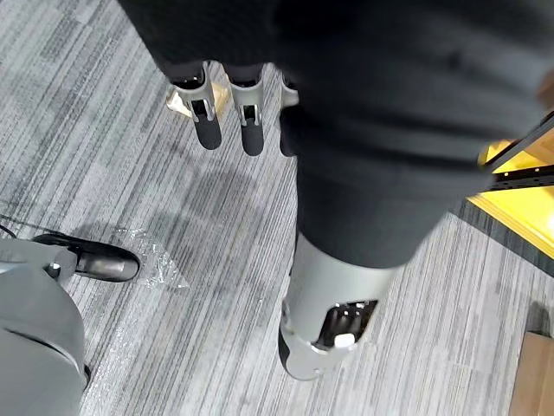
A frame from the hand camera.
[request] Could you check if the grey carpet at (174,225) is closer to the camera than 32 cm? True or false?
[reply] False
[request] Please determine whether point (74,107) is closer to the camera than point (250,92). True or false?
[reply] False
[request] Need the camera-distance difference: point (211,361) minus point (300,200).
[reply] 51.5 cm
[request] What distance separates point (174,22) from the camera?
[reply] 6.8 cm
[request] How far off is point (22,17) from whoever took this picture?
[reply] 52.7 cm
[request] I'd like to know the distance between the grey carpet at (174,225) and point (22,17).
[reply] 53.2 cm
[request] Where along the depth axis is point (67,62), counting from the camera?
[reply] 54.9 cm
